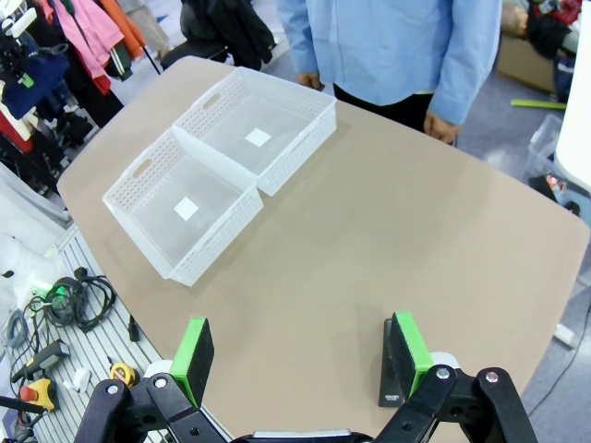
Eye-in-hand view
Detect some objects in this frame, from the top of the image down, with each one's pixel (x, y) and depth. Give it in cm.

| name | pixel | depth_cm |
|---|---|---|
| black jacket | [235, 24] | 193.2 |
| pink garment | [93, 33] | 141.3 |
| black jacket | [547, 33] | 128.1 |
| orange garment | [133, 40] | 162.9 |
| cardboard box | [518, 61] | 158.0 |
| white plastic basket | [270, 125] | 68.7 |
| clear plastic bin | [543, 143] | 142.0 |
| white plastic basket | [182, 203] | 64.7 |
| coiled black cable | [65, 305] | 76.4 |
| yellow tape measure | [121, 371] | 61.0 |

